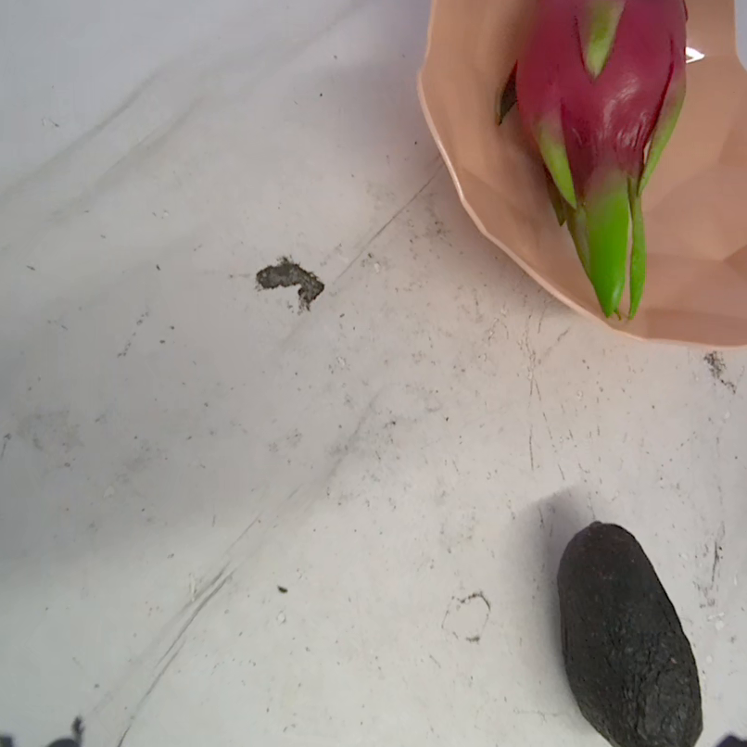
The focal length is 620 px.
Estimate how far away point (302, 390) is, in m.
0.29
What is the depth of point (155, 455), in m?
0.26
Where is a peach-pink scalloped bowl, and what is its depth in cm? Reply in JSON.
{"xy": [738, 251], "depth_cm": 35.7}
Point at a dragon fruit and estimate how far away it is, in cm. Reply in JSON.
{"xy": [596, 85], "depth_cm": 28.8}
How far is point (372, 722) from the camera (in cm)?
25.6
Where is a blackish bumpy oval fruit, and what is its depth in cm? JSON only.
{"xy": [626, 652], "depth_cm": 25.3}
